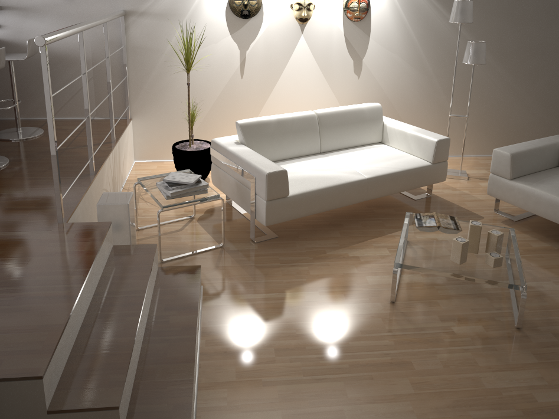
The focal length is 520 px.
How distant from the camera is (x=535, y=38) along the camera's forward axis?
5134 millimetres

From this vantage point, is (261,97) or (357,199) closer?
(357,199)

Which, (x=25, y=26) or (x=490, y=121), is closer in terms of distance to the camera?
(x=25, y=26)

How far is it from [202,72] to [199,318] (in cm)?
279

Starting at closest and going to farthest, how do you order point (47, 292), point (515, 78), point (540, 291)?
point (47, 292) → point (540, 291) → point (515, 78)

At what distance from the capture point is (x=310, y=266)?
3483mm

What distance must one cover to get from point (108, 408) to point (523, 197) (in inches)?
125

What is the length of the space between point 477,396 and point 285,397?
871mm

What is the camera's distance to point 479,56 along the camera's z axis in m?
4.47

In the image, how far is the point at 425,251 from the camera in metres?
3.18

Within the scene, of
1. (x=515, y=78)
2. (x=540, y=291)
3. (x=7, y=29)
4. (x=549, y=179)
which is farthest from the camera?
(x=515, y=78)

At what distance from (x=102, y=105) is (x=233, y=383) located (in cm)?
337

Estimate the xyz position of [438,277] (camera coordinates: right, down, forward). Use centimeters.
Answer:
(101, 42, 340)

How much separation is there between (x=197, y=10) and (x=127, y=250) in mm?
2674

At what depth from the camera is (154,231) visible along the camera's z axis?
3869 millimetres

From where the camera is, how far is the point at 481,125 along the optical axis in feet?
18.0

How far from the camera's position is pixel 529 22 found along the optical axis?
199 inches

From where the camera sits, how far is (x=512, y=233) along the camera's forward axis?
342cm

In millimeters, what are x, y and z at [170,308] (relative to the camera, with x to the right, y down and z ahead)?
(-564, 505, 2782)

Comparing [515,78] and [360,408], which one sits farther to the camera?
[515,78]

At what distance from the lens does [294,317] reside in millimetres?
2997

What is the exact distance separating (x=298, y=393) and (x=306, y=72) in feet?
11.0

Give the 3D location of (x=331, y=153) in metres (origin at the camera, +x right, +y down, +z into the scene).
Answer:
(0.44, -0.47, 4.35)
